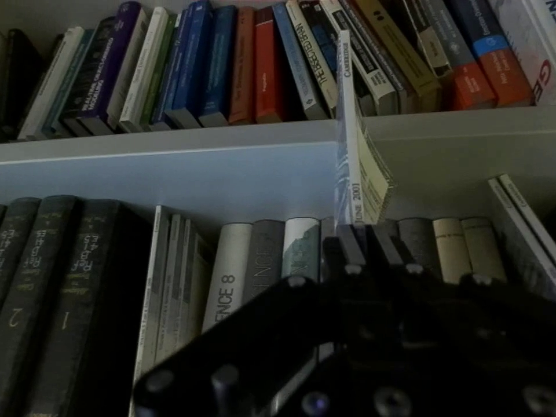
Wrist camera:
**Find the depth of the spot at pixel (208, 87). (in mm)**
564 millimeters

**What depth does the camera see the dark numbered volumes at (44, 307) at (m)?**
0.372 meters

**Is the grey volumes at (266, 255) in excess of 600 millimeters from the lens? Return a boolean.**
false

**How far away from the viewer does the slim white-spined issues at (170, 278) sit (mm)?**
412 millimeters

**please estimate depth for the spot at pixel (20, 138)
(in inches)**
23.3 inches

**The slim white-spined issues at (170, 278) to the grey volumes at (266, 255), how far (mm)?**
102 millimeters

